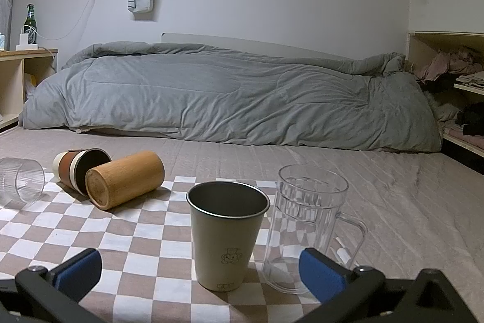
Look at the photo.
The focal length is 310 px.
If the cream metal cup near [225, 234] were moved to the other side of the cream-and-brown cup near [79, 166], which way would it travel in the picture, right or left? left
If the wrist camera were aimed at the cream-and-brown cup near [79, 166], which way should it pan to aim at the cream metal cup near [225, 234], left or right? right
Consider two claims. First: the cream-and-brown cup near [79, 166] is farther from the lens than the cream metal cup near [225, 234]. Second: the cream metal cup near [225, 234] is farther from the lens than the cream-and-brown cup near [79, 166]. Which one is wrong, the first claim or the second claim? the second claim
